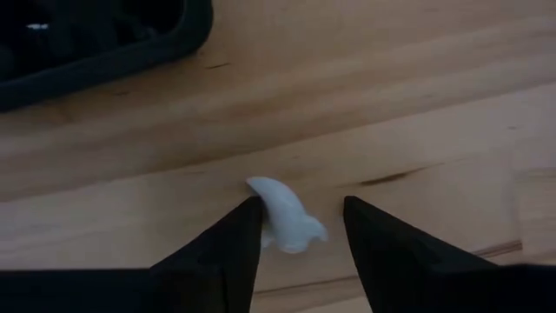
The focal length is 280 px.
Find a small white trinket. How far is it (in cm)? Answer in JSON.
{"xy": [296, 227], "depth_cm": 10.4}
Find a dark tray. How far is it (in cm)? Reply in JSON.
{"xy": [58, 59], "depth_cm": 8.8}
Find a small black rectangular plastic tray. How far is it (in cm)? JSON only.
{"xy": [175, 40], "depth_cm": 8.9}
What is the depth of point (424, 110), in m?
0.099
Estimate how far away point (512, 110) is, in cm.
9.9
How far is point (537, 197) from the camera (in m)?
0.104
